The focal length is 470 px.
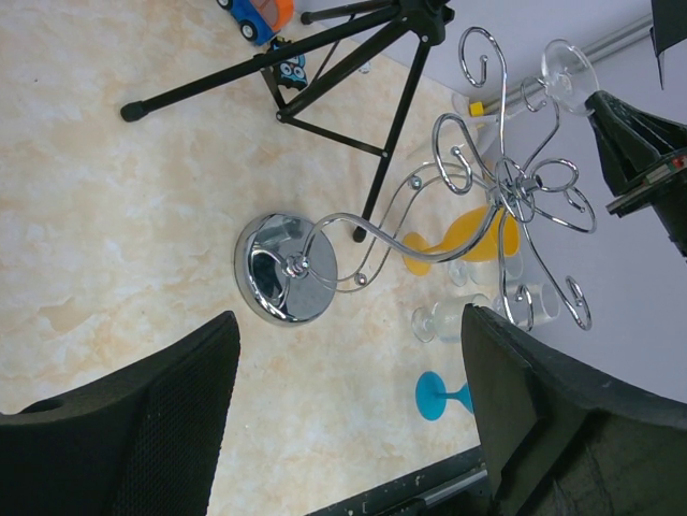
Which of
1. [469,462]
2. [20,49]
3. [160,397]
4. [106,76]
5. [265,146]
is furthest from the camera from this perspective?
[469,462]

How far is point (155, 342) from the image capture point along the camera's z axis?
47.3cm

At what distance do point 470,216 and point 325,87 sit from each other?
279mm

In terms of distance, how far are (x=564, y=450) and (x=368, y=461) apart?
0.594 m

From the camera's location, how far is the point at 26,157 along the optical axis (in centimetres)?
43.3

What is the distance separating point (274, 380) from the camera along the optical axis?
1.816 feet

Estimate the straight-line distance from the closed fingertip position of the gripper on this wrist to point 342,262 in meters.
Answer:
0.518

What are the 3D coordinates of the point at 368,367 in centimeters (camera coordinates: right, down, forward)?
(3.6, 15.4, 65.7)

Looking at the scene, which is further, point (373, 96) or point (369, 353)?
point (373, 96)

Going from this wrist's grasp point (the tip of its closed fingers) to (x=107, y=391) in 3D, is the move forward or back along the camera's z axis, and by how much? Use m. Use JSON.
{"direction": "back", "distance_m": 0.066}

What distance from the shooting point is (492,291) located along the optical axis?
36.03 inches

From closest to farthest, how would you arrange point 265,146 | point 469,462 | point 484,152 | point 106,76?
point 106,76 < point 265,146 < point 469,462 < point 484,152

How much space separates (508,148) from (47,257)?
0.908 meters

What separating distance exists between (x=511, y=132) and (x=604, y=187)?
24.4 centimetres

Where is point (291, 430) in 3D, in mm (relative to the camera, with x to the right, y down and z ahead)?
(-62, 205, 553)

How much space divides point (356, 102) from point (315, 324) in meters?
0.381

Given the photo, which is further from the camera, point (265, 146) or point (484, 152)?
point (484, 152)

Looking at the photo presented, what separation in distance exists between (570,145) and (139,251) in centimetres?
83.3

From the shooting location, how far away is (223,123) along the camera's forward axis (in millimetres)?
585

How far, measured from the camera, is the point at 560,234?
36.60 inches

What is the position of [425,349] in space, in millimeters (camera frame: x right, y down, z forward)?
(132, 148, 745)

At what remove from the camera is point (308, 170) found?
663mm

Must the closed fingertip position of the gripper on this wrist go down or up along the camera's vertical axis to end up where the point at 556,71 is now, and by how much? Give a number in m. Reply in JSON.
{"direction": "up", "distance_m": 0.178}

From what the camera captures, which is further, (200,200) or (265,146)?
(265,146)

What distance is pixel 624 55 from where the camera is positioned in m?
0.852

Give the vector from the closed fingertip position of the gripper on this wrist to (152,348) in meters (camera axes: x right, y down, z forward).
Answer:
(-0.196, 0.072, 0.322)

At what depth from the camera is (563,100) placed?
0.387 m
